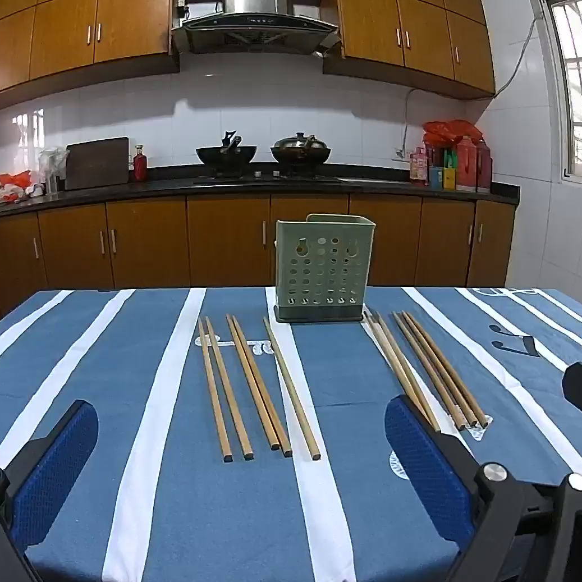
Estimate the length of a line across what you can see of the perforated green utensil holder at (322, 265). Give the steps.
Real span ≈ 13.4 cm
Edge pixels: (275, 267), (369, 267)
Span in pixels = 369 − 275 = 94 px
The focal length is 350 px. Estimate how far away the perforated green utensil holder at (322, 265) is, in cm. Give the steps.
Distance = focal length × real span / span in pixels = 350 × 13.4 / 94 = 49.9 cm
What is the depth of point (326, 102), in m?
1.89
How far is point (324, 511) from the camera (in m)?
0.21
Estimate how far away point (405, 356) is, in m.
0.40
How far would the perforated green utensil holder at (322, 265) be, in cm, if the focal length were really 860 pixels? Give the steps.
Distance = focal length × real span / span in pixels = 860 × 13.4 / 94 = 122.6 cm
